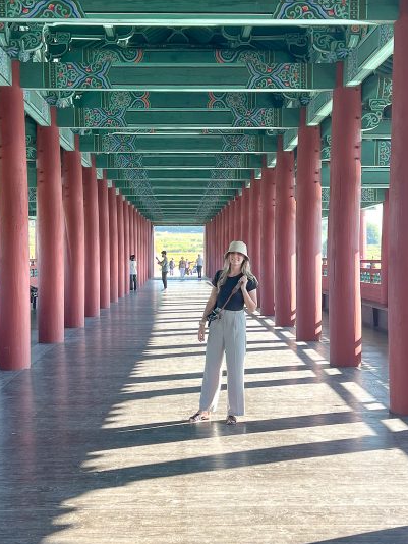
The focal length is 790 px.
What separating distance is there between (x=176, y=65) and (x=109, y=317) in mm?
9815

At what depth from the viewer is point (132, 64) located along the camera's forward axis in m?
10.6

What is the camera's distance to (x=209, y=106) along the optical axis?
1302 cm

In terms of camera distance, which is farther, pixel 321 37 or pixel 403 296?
pixel 321 37

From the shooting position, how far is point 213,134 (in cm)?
1687

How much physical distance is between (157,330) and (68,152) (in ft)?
13.7

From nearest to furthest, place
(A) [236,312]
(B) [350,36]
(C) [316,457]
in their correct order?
(C) [316,457] → (A) [236,312] → (B) [350,36]

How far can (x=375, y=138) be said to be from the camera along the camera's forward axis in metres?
16.2

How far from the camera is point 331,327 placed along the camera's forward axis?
1091cm

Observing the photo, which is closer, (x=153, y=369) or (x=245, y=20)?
(x=245, y=20)

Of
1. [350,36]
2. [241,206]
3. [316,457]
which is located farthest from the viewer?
[241,206]

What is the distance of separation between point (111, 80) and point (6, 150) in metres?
1.70

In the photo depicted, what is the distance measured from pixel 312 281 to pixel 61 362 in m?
4.87

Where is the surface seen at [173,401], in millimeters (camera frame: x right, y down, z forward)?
(-311, 1322, 8006)

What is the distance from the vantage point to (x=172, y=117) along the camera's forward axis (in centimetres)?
1469

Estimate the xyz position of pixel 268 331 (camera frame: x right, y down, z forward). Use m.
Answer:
(1.28, 1.19, 15.77)

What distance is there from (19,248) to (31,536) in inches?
277

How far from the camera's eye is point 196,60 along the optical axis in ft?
35.1

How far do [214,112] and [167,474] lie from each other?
34.3ft

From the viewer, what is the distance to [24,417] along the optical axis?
7.36m

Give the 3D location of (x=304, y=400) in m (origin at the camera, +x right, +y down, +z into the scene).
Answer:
(1.03, 1.31, 8.03)

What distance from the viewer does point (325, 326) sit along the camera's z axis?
17.8 m

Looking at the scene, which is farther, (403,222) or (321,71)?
(321,71)
